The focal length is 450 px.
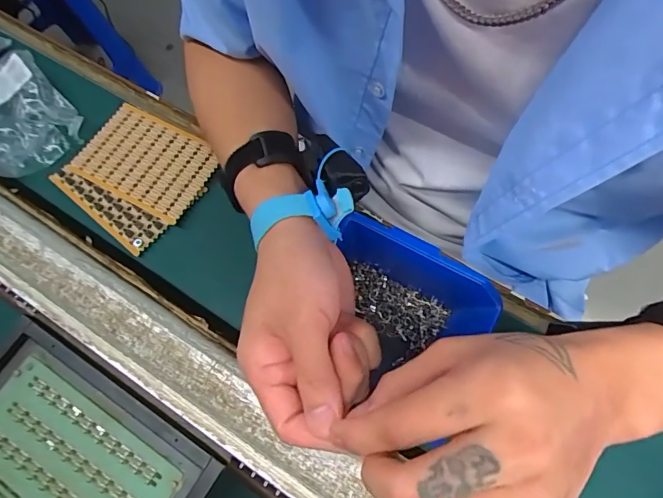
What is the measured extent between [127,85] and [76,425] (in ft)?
1.064

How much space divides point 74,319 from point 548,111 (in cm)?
32.8

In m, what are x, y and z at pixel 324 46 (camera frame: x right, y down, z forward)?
(-0.005, -0.142, 0.315)

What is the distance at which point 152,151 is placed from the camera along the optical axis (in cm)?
43.5

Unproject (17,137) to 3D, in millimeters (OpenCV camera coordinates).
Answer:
(-315, -112, 449)

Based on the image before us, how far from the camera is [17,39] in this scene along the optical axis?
0.524m

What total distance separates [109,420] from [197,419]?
0.206 ft

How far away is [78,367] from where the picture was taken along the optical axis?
310 mm

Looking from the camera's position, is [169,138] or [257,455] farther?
[169,138]

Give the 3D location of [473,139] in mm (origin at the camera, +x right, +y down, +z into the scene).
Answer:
(108, -84, 342)

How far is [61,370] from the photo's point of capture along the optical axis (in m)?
0.309

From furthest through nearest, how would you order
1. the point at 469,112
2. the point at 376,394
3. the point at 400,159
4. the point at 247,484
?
the point at 400,159 → the point at 247,484 → the point at 469,112 → the point at 376,394

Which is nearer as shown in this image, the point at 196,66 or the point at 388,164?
the point at 196,66

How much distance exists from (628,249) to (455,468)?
1.097ft

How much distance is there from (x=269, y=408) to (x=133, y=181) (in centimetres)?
27.8

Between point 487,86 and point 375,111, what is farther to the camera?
point 375,111

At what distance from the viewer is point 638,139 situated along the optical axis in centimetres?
19.6

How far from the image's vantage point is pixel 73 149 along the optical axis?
44.0cm

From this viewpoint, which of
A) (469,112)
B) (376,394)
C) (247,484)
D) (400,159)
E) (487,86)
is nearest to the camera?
(376,394)

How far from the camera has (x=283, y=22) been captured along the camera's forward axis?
294 mm

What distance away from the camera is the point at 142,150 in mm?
435

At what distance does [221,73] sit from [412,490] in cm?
32.2

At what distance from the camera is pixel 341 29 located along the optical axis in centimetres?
30.0
